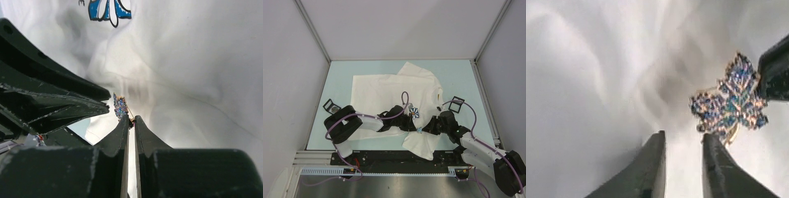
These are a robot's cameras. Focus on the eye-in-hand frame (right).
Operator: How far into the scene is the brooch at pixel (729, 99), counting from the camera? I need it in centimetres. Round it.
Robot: 16 cm
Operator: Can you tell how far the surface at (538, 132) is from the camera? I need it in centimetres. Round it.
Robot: 13 cm
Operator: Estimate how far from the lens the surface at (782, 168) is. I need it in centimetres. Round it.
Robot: 22 cm
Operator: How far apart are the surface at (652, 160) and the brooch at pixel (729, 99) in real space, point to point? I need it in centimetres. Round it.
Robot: 6 cm
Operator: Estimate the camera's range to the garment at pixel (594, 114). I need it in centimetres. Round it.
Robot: 13 cm
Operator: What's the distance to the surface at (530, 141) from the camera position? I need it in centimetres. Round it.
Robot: 13 cm
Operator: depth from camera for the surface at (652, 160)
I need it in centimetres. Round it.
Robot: 12 cm
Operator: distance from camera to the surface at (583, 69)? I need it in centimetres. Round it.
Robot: 13 cm
